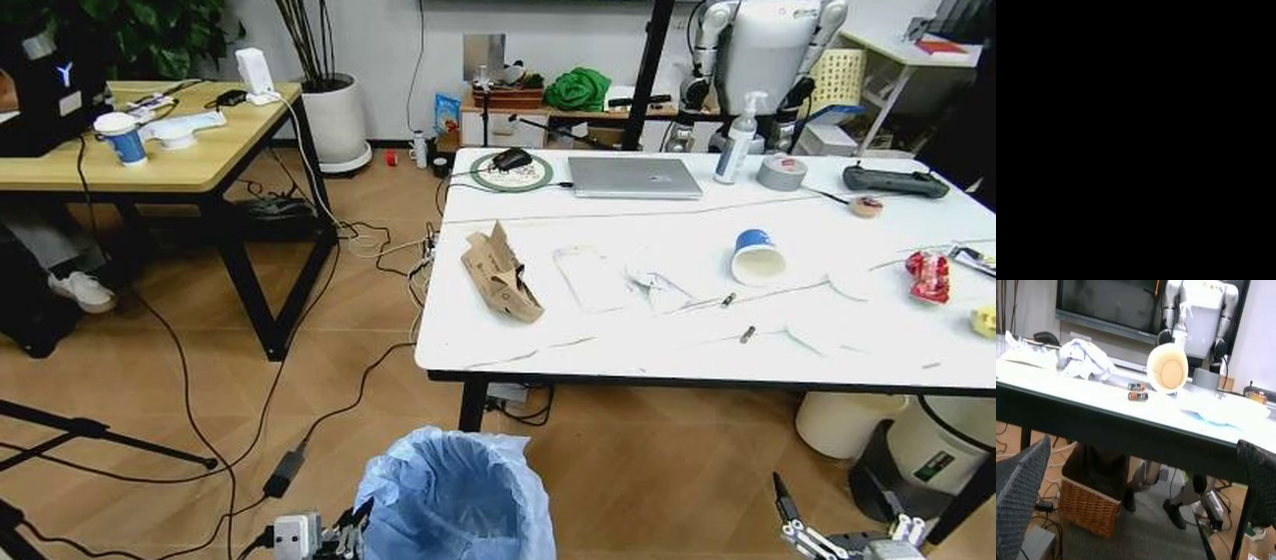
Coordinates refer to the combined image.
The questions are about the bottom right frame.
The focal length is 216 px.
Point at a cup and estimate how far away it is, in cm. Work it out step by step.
Location: (1169, 366)
Opposite edges: (1146, 368), (1187, 368)
Apparent size = 1187 - 1146 = 41 px
Real size: about 9.0 cm
Distance = focal length * real size / apparent size = 216 * 9.0 / 41 = 47.4 cm
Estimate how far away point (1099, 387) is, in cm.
38.4
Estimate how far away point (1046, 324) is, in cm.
250.1
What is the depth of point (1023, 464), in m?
0.087
